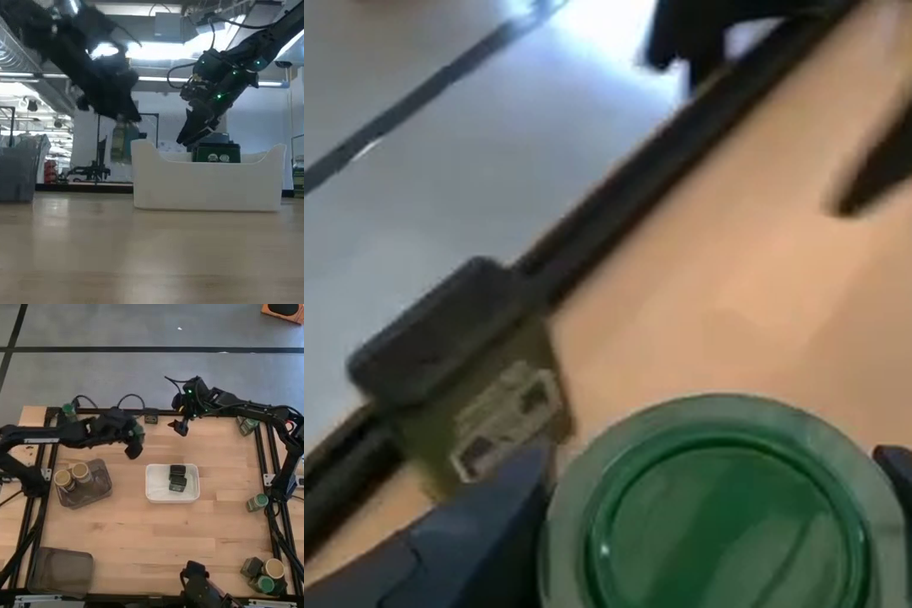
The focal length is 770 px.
the round green-lidded jar at pixel (712, 552) vs pixel (423, 15) closest = round green-lidded jar at pixel (712, 552)
range the round green-lidded jar at pixel (712, 552) to pixel (423, 15) (m) = 2.33
range to pixel (598, 271) (m) = 0.35
